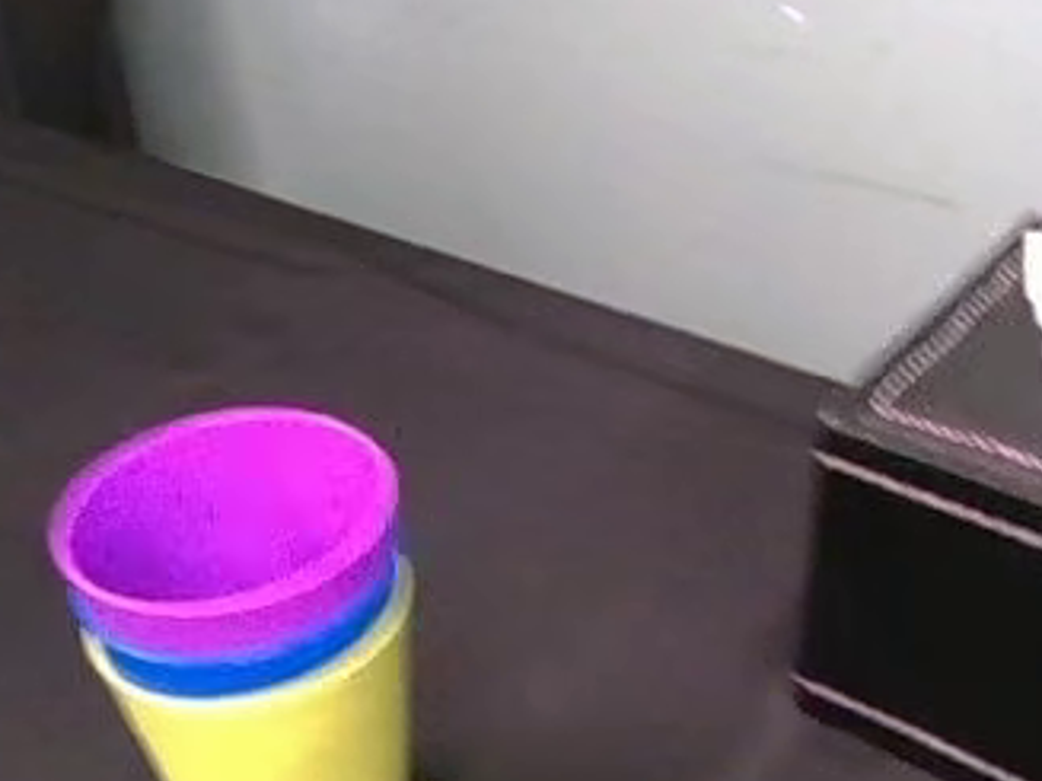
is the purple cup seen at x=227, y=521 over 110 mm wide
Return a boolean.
false
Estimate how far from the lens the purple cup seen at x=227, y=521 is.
27.1 cm or so.
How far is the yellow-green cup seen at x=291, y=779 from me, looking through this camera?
Maybe 24.9 cm.
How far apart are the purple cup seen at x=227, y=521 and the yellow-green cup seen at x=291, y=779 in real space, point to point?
approx 5.8 cm
